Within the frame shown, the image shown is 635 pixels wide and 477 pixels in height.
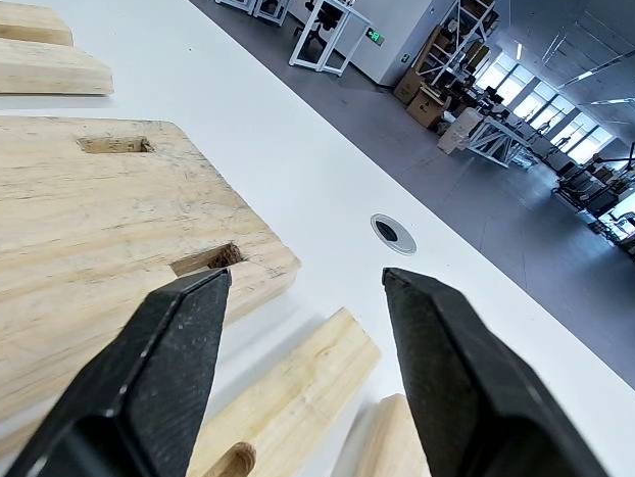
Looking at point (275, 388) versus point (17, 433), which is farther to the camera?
point (275, 388)

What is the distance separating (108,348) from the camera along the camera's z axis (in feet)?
0.190

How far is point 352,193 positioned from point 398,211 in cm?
6.9

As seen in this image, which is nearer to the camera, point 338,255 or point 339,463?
point 339,463

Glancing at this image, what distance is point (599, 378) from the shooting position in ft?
1.136

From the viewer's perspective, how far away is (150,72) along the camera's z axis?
11.94 inches

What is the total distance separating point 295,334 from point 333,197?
173mm

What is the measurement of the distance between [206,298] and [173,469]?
0.039 meters

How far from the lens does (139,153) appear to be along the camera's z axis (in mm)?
179

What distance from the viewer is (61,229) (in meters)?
0.123

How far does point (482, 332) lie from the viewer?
0.062 metres

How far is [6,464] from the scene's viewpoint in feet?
0.279

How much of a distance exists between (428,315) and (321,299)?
14.4 cm

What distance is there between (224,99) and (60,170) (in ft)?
0.766

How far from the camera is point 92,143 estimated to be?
6.60 inches

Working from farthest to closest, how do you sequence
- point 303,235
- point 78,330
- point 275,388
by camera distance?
1. point 303,235
2. point 275,388
3. point 78,330

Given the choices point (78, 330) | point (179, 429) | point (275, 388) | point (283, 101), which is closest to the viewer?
point (179, 429)

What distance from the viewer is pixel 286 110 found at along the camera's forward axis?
41.4 cm

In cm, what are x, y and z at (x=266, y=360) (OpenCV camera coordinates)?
(-2.7, 6.4, 16.0)

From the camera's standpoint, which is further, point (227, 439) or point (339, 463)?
point (339, 463)

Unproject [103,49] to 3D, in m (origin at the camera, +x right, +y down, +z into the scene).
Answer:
(-0.195, -0.172, 0.289)

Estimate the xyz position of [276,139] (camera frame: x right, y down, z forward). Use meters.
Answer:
(-0.045, -0.107, 0.343)

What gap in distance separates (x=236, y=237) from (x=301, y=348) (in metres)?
0.070
